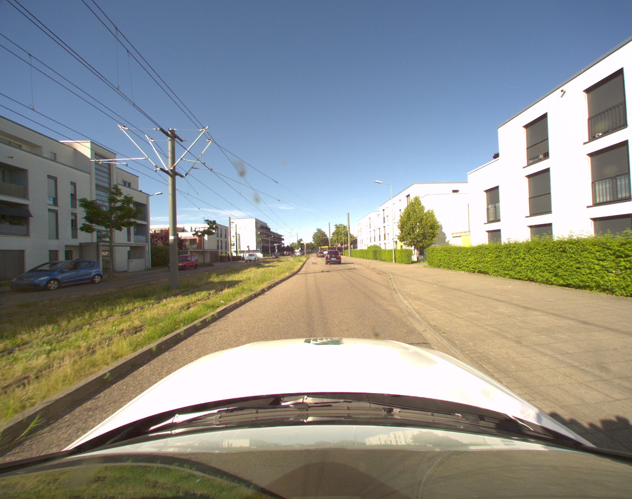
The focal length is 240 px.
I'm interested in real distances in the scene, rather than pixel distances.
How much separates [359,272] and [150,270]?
23.0 metres

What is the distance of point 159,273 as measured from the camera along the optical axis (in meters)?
21.9

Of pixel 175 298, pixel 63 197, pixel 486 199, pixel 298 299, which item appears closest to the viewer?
pixel 298 299

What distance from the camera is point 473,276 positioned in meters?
10.8

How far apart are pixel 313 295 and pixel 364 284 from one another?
11.3ft

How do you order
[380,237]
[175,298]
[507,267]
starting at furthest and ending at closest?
[380,237] > [507,267] > [175,298]

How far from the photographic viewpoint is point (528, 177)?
13607mm

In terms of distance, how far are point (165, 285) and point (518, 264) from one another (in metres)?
16.3

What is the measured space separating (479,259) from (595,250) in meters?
5.40

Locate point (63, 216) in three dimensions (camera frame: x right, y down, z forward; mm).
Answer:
(-22706, -2788, 20919)

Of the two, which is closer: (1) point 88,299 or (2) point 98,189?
(1) point 88,299

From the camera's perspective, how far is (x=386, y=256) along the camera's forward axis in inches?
1110

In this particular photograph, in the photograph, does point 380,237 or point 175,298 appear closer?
point 175,298

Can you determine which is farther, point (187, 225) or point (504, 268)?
point (187, 225)

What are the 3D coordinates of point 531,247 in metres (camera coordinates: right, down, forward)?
(7.57, -0.02, 8.48)

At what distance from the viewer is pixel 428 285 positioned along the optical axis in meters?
9.04

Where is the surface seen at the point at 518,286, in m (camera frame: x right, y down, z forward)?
(6.48, 1.23, 7.74)

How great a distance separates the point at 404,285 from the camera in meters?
9.31

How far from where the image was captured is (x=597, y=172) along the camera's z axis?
1034 centimetres

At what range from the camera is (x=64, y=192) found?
828 inches

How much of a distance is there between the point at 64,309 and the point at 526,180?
2136 centimetres

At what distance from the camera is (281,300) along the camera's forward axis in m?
7.29

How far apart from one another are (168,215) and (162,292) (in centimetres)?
347
